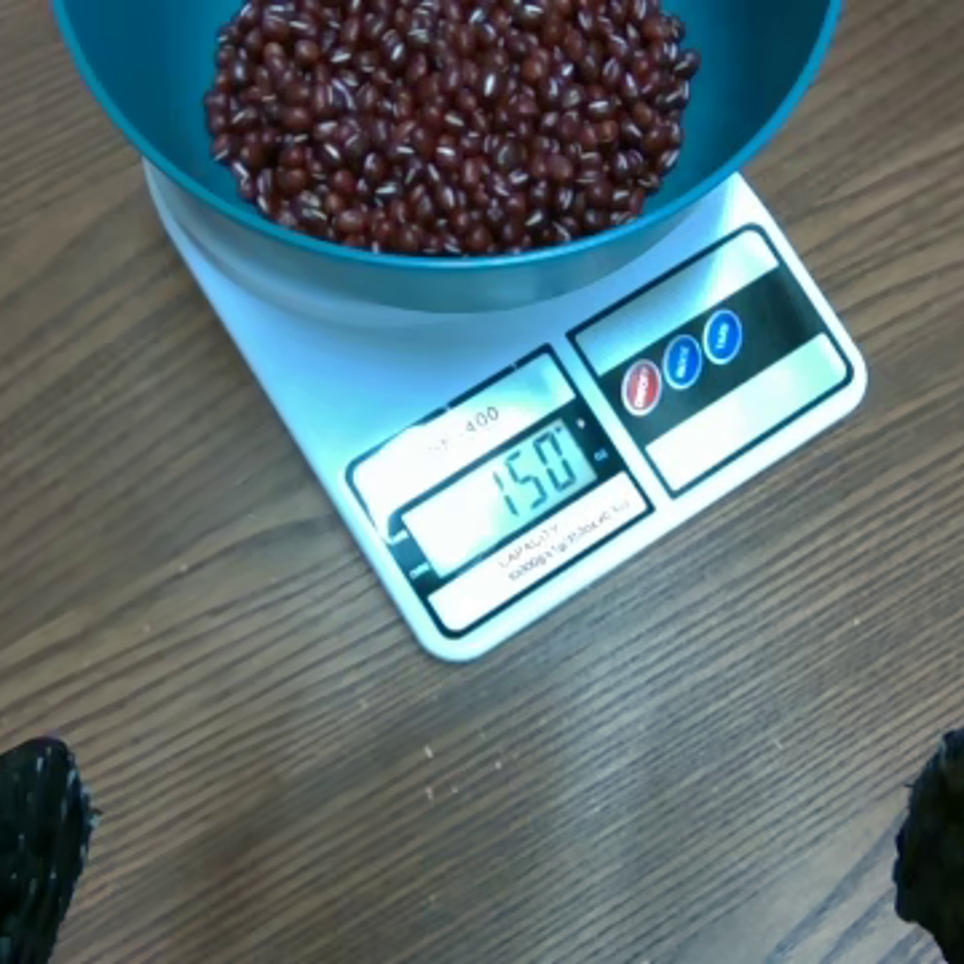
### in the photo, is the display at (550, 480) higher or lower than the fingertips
In the photo, the display at (550, 480) appears higher than the fingertips.

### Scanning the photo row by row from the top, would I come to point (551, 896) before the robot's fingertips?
No.

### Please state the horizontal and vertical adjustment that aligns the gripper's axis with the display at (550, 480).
The gripper should go 11 mm right and 33 mm down.

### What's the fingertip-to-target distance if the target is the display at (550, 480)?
It's 151 mm.

